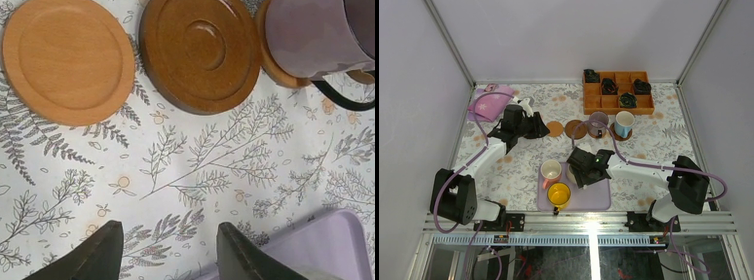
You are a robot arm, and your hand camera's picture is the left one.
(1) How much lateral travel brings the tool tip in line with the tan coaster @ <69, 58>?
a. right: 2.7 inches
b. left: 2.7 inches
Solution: b.
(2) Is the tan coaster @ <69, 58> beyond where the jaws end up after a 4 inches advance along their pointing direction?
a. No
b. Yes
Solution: b.
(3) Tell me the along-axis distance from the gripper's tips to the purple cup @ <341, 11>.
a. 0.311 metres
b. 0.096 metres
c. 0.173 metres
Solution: c.
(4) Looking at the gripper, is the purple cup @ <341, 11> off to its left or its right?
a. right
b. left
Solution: a.
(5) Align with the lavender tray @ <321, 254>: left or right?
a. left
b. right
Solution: b.
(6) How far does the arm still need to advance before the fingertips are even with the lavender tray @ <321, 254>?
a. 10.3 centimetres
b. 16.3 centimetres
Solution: a.
